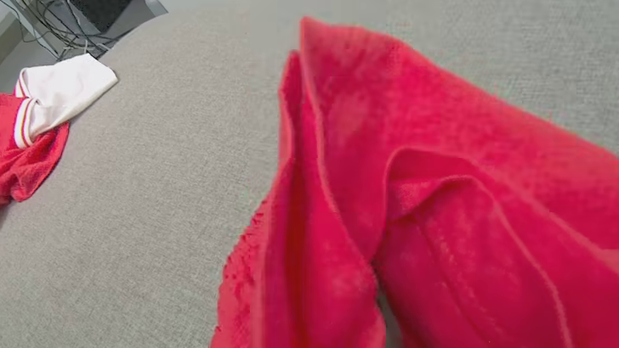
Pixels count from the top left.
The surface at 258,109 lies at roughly 0.31 m from the camera.
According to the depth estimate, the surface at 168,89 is 0.39 m from the camera.
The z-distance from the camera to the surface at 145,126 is 0.37 m.
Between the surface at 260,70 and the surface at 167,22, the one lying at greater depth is the surface at 167,22.
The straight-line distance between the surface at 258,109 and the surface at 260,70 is 0.05 m.
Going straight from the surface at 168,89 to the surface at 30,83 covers 0.22 m.
